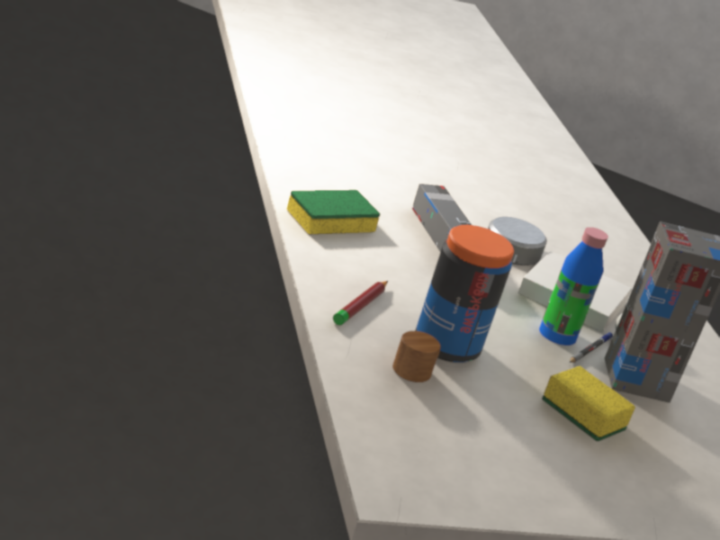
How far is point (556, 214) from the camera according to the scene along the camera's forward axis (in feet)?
6.698

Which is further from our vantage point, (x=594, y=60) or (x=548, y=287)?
(x=594, y=60)

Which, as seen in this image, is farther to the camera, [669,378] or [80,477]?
[80,477]

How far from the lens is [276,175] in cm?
190.8

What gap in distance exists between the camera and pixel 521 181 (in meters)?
2.121

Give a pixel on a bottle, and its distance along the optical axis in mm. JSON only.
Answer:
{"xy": [575, 289], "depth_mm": 1650}

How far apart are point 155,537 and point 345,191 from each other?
880mm

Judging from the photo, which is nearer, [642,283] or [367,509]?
[367,509]

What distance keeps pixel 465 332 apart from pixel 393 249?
27.5 cm

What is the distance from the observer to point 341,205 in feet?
5.929

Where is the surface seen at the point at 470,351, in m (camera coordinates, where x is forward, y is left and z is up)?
(1.575, -0.131, -0.096)

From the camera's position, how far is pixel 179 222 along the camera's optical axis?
3452 mm

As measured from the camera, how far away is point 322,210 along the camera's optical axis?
1.781 meters

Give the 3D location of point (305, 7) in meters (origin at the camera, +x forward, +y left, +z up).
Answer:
(2.608, 0.107, 0.515)

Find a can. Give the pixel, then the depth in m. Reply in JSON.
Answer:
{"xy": [521, 238], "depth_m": 1.849}

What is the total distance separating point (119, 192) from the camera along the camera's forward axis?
351.4 centimetres

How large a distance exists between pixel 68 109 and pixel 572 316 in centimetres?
253.5

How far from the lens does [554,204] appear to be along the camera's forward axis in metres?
2.073

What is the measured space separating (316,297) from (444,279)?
0.180 m
